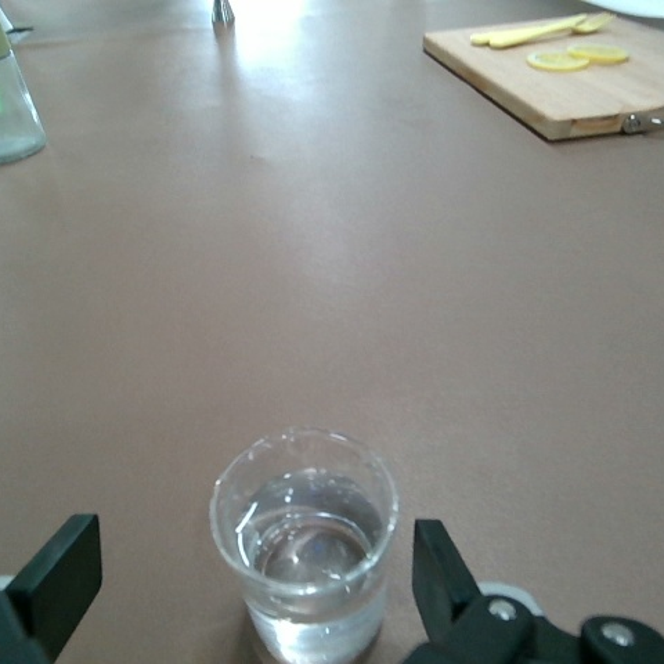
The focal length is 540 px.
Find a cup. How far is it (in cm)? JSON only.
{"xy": [305, 544], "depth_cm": 16.6}
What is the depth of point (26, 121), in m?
0.497
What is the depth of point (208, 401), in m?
0.245
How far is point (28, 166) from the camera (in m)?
0.483
